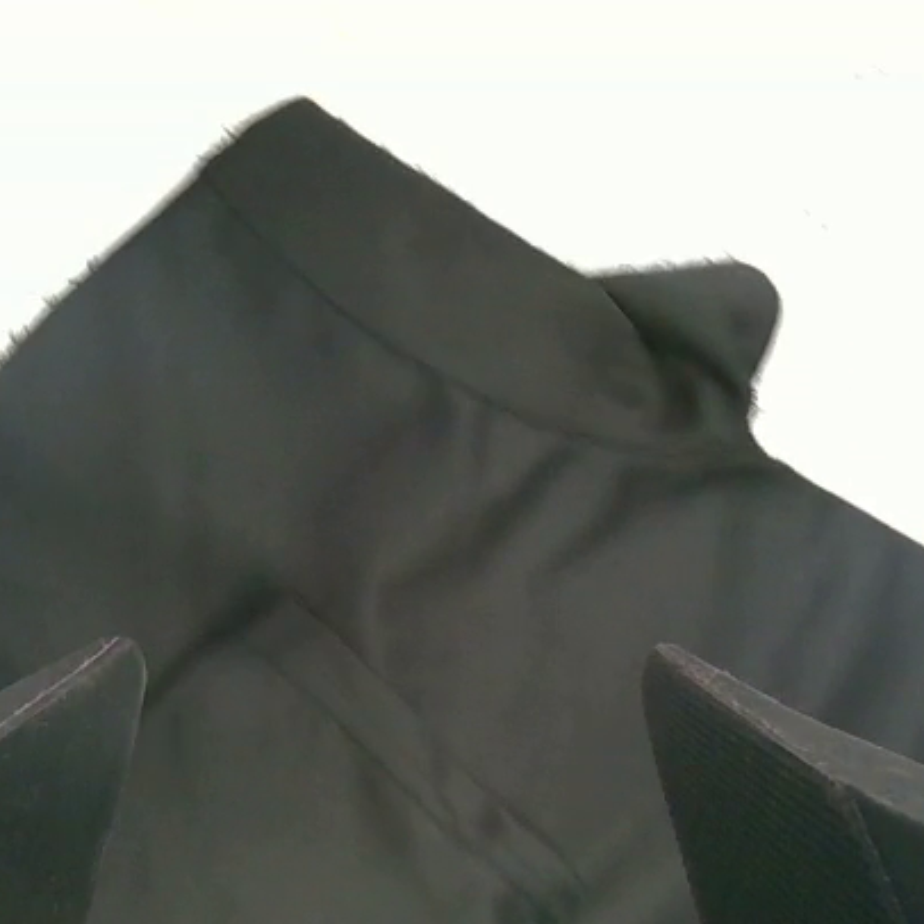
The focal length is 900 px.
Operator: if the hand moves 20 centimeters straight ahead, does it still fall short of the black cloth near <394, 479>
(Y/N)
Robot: N
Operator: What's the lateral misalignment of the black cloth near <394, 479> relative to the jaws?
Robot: 0.1 centimeters right
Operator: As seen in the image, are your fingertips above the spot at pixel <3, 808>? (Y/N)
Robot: Y
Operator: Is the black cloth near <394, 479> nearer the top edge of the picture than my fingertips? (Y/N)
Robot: Y
